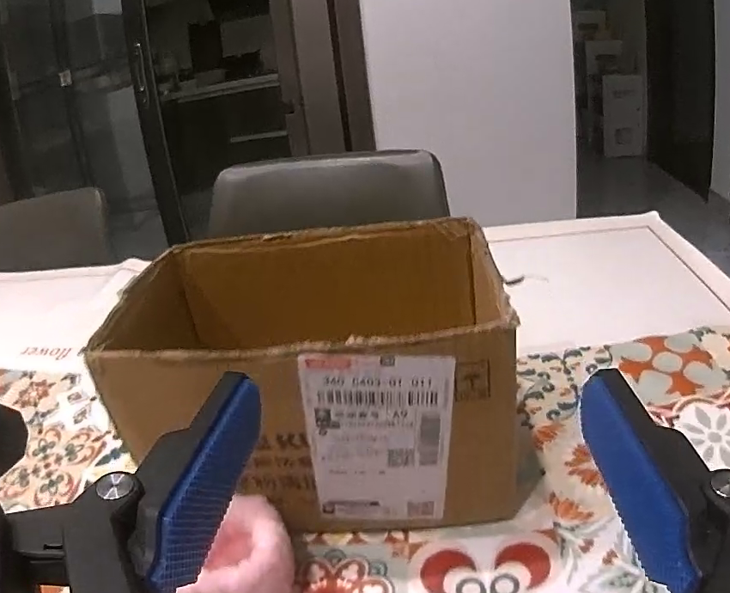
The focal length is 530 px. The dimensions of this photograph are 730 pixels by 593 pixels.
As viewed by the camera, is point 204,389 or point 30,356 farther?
point 30,356

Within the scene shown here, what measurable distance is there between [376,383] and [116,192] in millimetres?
1797

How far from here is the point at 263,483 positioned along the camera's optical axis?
291 mm

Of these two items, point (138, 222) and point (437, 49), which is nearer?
point (437, 49)

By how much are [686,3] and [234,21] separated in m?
2.92

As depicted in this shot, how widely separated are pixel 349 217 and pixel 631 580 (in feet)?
1.97

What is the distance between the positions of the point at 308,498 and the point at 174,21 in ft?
12.54

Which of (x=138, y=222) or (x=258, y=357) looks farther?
(x=138, y=222)

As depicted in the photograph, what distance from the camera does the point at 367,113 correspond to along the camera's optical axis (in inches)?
56.32

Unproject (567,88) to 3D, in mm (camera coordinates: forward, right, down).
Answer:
(1322, 562, -574)

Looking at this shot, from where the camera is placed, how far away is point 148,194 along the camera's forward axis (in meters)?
1.75

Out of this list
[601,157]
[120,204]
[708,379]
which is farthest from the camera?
[601,157]

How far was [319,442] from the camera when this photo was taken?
27.0 centimetres

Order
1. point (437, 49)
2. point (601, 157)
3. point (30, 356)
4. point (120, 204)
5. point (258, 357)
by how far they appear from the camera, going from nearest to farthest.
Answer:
point (258, 357)
point (30, 356)
point (437, 49)
point (120, 204)
point (601, 157)

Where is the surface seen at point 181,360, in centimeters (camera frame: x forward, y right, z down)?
(24.9, -9.0, 3.3)

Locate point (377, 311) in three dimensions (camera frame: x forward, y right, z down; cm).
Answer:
(39.0, 0.9, 1.1)

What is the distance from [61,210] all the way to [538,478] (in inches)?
33.88

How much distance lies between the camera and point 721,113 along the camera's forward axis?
82.80 inches

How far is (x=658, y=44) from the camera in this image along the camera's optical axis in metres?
2.69

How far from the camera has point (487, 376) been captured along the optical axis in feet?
0.80

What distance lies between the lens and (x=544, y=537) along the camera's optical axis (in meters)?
0.29

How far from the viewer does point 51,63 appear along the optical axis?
1520 mm

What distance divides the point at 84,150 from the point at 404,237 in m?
1.74
